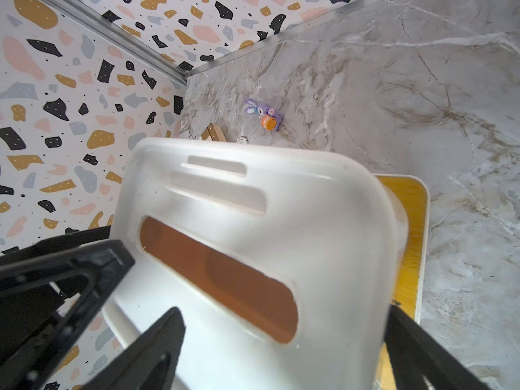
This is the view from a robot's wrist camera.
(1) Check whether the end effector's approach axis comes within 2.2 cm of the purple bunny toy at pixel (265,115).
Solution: no
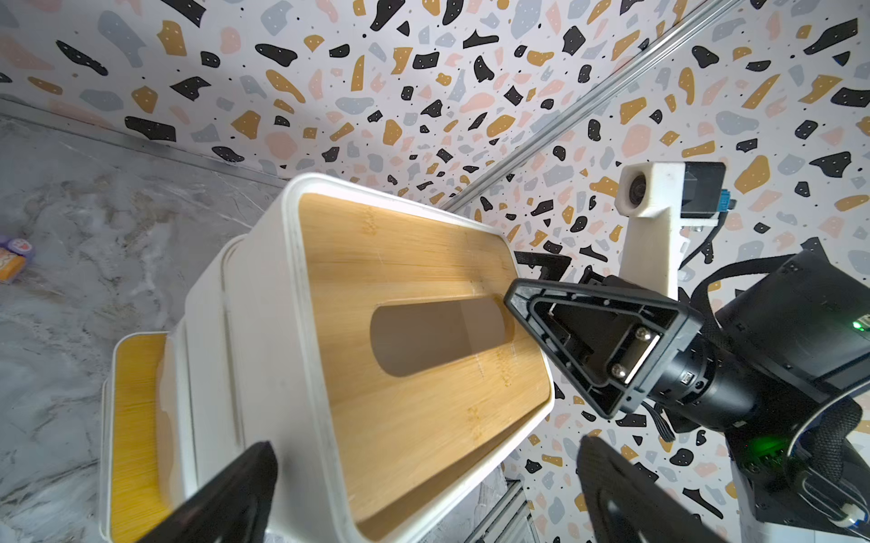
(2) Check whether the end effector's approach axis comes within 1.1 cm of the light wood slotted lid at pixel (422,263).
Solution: no
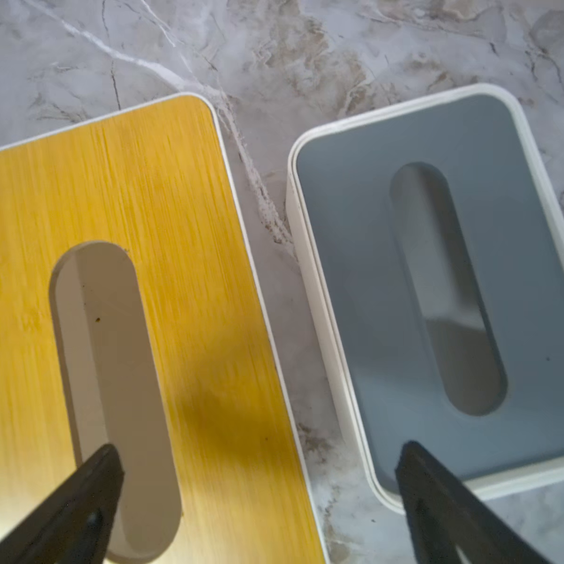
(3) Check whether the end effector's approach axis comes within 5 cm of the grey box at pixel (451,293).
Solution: no
